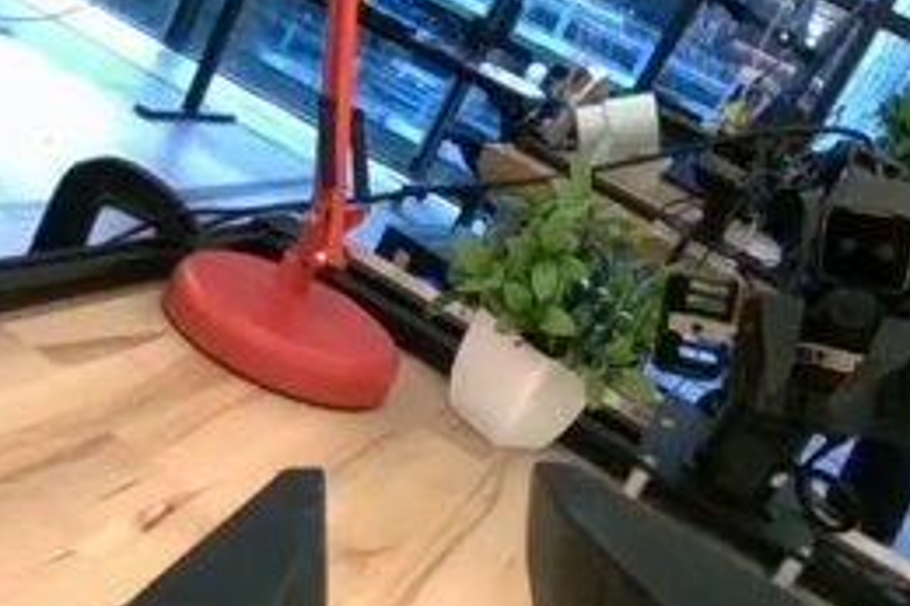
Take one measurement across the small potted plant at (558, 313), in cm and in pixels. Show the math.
Real size ≈ 13.9 cm
Edges: (453, 377), (648, 259)
Apparent size = √((648 - 453)² + (377 - 259)²) = 228 px
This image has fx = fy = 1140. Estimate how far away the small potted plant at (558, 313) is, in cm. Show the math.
Depth = focal length · real size / apparent size = 1140 · 13.9 / 228 = 69.5 cm
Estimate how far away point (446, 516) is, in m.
0.581
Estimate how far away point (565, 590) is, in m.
0.092
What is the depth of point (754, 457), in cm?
72.9
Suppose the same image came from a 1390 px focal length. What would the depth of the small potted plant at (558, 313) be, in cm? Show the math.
Depth = focal length · real size / apparent size = 1390 · 13.9 / 228 = 84.7 cm
